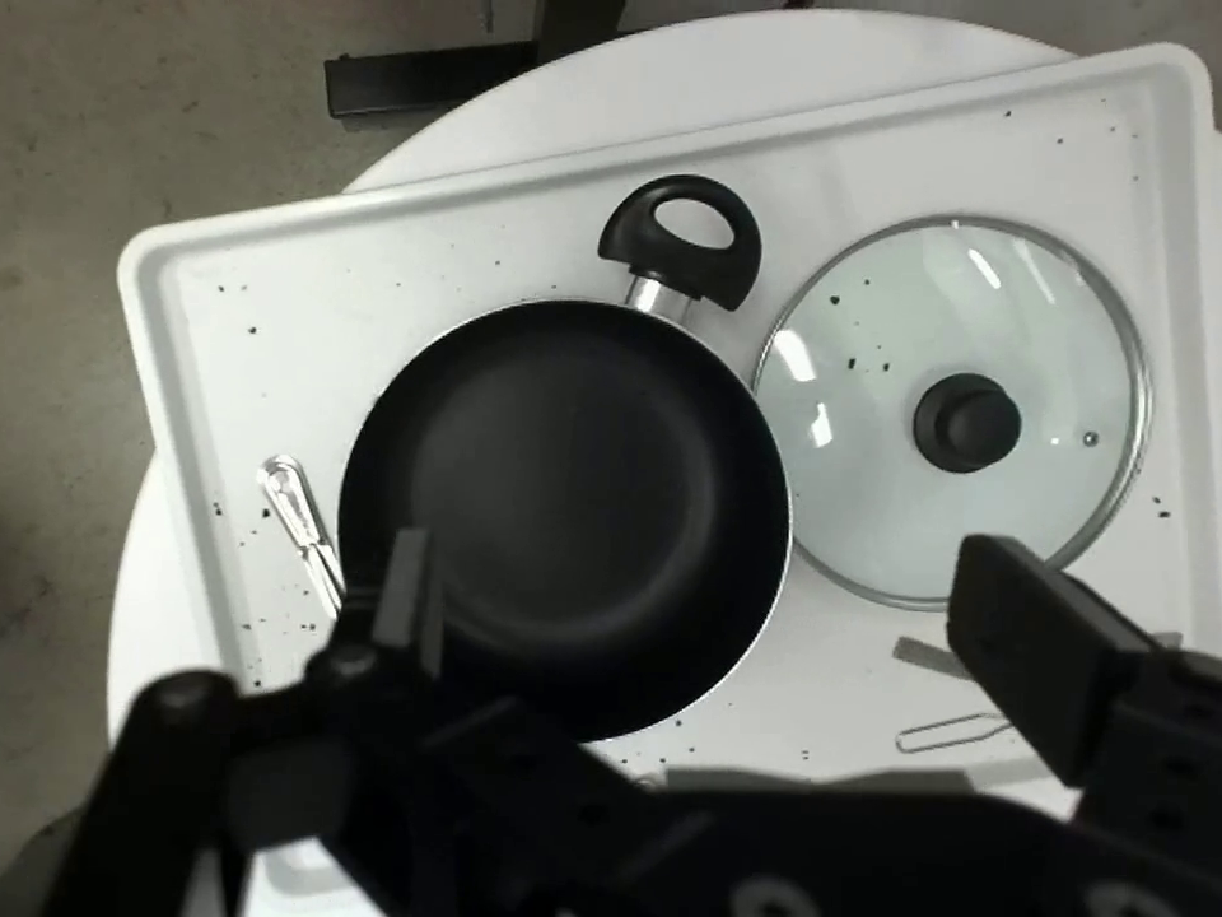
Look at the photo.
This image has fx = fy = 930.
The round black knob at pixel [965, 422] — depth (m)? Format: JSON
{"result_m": 0.571}
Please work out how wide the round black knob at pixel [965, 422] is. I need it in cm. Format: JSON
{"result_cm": 6.0}
